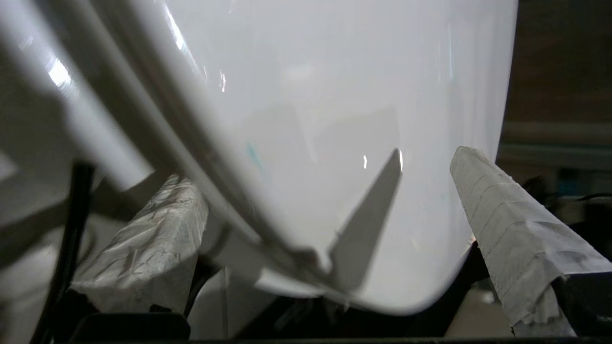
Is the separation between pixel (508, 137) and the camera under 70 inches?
Yes.
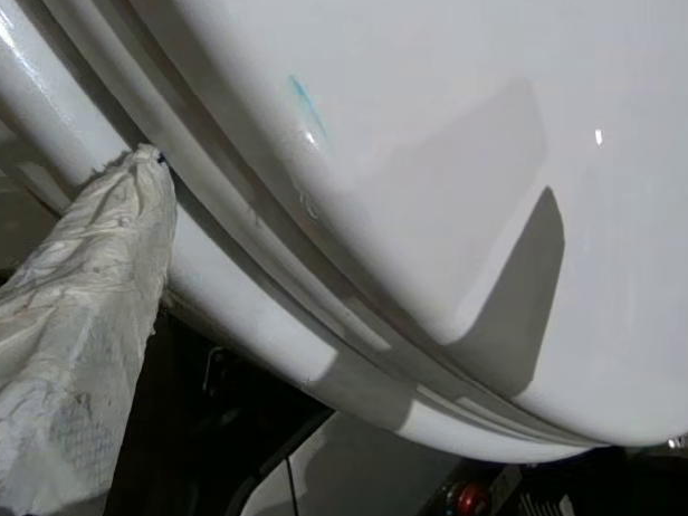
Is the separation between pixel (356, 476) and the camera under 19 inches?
Yes.
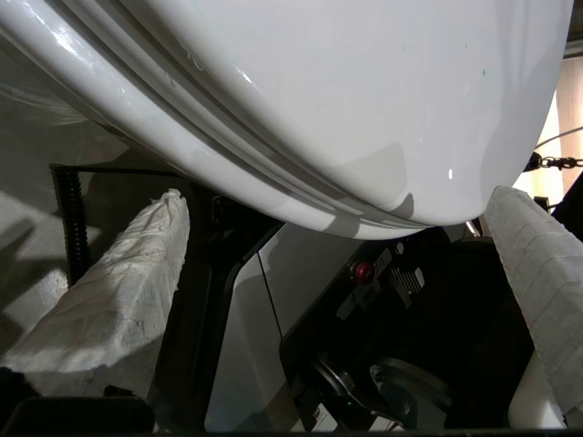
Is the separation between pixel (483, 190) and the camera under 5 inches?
No.
